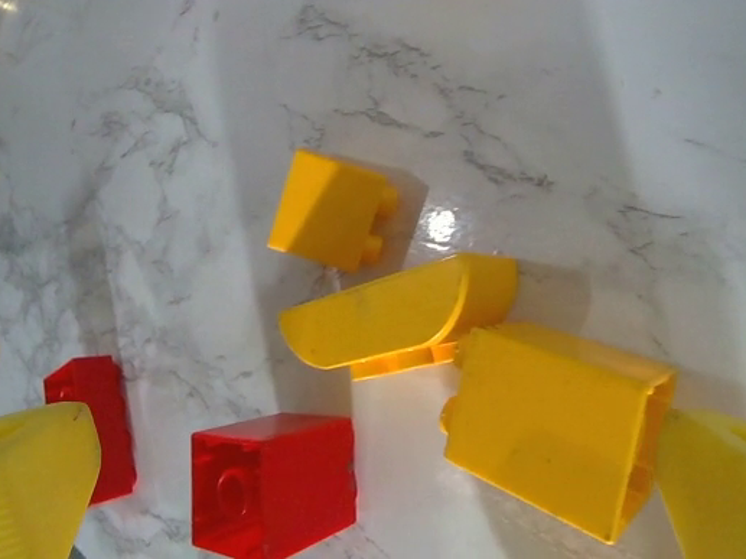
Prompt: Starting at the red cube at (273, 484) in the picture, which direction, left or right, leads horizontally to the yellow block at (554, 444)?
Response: right

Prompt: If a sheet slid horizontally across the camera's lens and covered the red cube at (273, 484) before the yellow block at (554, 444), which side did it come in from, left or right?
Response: left

